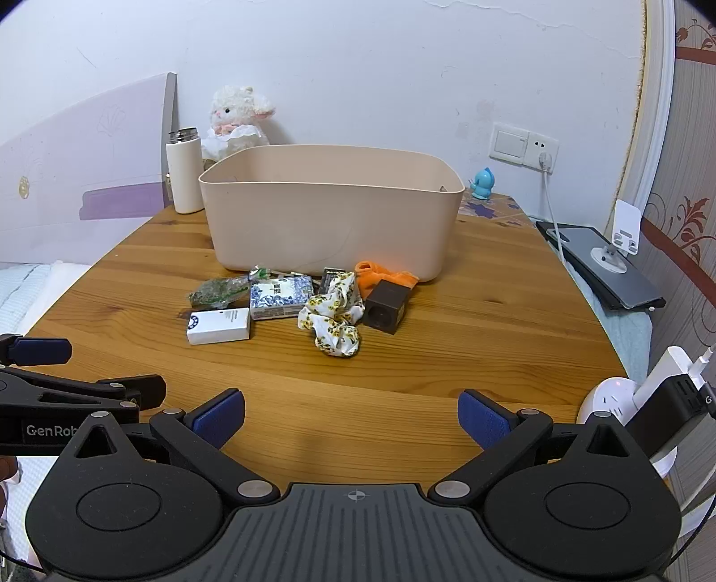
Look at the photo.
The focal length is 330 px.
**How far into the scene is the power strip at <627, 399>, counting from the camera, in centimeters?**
about 22.2 cm

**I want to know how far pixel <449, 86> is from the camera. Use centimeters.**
about 58.7 cm

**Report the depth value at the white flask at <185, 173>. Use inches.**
about 19.2 in

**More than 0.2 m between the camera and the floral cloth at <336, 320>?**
yes

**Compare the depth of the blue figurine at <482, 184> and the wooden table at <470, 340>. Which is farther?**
the blue figurine

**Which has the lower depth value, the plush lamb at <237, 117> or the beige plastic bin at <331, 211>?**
the beige plastic bin

